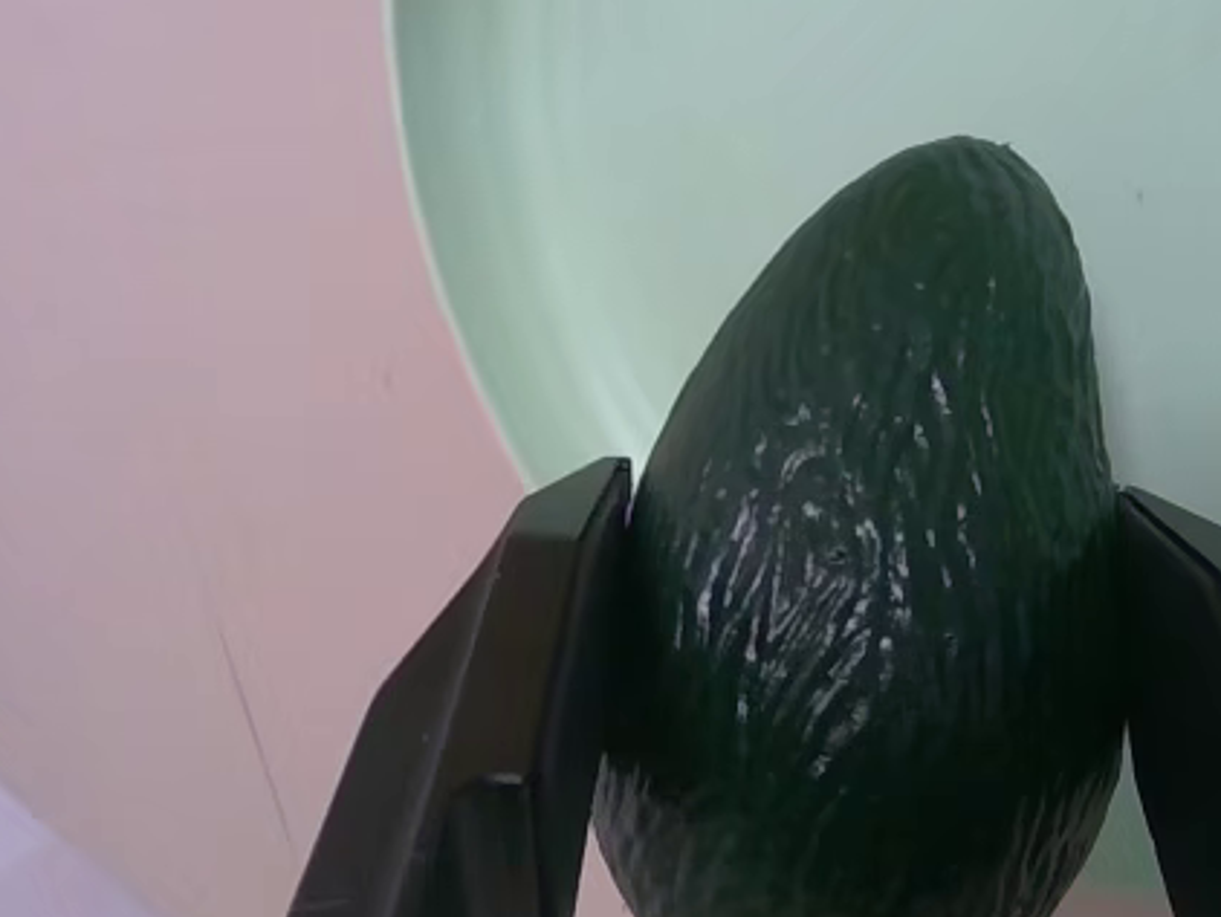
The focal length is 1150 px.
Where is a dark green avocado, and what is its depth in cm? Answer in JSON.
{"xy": [866, 721], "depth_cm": 9.3}
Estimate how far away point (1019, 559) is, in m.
0.097
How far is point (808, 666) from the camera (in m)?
0.095
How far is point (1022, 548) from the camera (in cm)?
9.7
